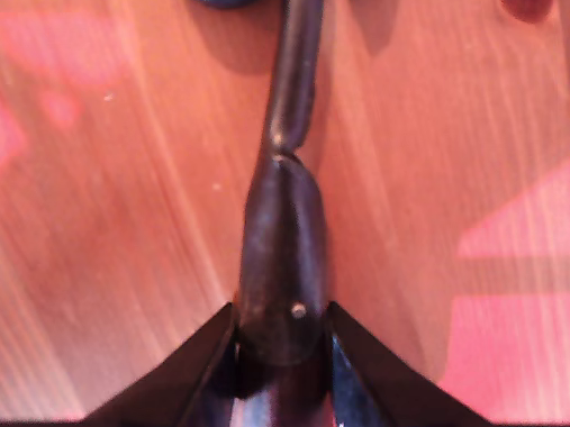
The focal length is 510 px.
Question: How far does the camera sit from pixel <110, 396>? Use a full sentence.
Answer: The distance from the camera to pixel <110, 396> comes out to 14.3 centimeters.

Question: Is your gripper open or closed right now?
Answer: Partly open, with something between the fingers

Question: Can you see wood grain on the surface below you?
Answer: Yes, the surface below me has visible wood grain.

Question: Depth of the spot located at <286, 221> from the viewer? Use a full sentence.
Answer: The depth of the spot located at <286, 221> is 10.9 centimeters.

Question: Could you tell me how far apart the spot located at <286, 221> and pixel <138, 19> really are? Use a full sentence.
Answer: Measured point to point, the spot located at <286, 221> and pixel <138, 19> are 5.6 centimeters apart.

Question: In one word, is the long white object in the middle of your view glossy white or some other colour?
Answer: Black

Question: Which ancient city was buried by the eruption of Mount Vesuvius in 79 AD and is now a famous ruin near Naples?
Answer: Pompeii was buried by the eruption of Mount Vesuvius.

